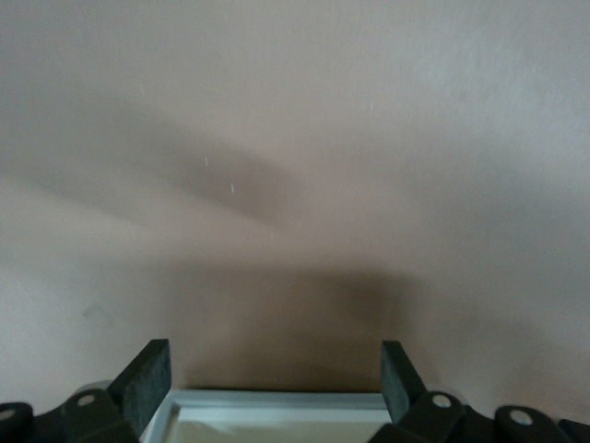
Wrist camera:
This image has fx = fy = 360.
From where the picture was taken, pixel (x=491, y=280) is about 29.2cm away.
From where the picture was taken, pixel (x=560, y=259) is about 28.3cm away.
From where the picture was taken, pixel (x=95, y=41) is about 21.1cm away.
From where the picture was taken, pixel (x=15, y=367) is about 34.0cm away.
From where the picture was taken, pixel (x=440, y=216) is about 26.5cm away.
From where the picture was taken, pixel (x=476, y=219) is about 26.6cm away.
